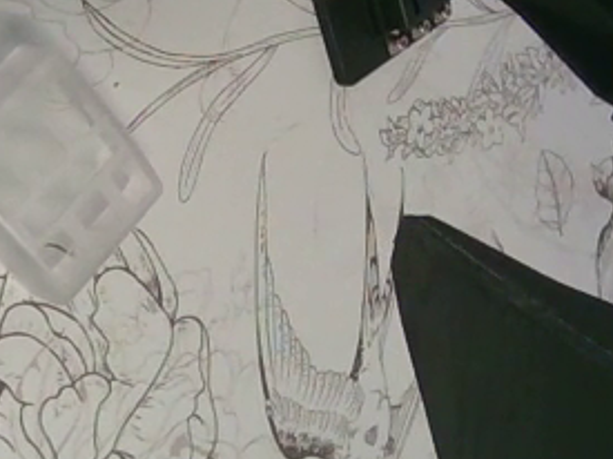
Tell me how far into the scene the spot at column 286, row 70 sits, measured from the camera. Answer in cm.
31.6 cm
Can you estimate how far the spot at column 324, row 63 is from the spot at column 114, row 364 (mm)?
135 mm
